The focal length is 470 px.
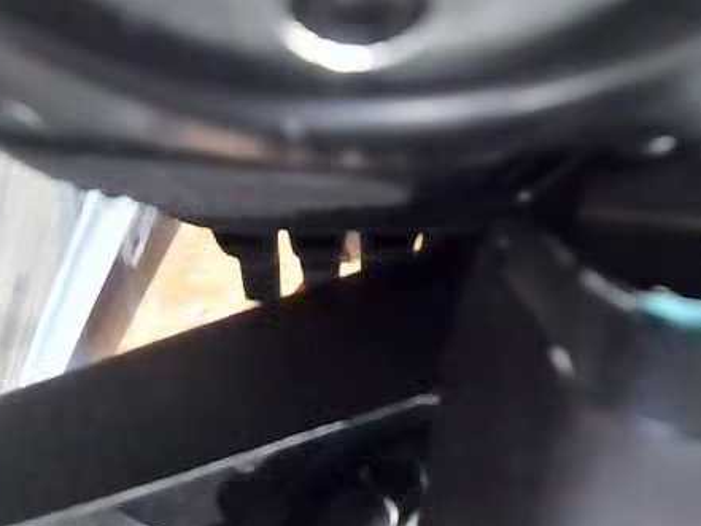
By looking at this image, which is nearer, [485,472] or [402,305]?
[485,472]

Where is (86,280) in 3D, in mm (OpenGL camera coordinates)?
(-228, -16, -411)

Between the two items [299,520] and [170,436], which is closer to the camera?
[170,436]

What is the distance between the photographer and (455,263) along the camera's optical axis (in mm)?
91

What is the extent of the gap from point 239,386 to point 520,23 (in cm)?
6.8

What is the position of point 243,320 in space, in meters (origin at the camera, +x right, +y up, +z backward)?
(-0.021, -0.012, -0.093)

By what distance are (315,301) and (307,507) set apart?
0.287ft

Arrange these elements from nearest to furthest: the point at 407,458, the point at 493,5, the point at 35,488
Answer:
the point at 493,5 → the point at 35,488 → the point at 407,458

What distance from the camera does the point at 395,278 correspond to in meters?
0.091

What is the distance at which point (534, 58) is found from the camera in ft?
0.152

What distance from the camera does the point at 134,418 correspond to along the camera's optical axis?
83 mm

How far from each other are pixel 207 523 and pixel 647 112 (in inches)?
6.50

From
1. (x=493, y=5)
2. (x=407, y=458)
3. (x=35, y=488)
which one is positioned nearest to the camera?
(x=493, y=5)

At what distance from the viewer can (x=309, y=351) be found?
8.4cm

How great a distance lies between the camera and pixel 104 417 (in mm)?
84

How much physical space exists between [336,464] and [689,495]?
11.7 centimetres

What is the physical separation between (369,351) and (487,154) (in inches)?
1.63

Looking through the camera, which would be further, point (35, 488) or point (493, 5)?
point (35, 488)

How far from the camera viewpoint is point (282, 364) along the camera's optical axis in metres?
0.083

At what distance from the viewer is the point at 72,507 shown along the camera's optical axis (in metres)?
0.073

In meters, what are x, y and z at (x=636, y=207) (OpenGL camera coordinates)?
(0.029, 0.005, -0.049)

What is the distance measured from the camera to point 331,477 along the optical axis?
0.143 meters
